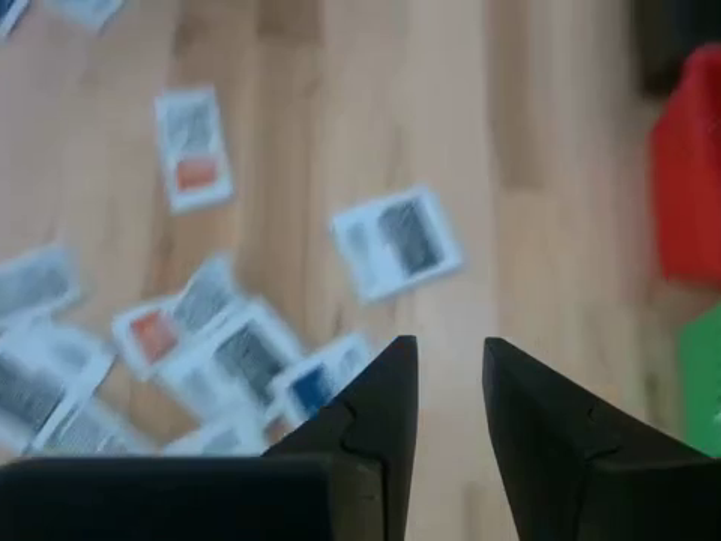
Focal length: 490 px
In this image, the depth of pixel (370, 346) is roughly 23.9 cm.
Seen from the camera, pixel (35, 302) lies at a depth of 24.0 cm.
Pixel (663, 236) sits 24.6 cm from the camera.
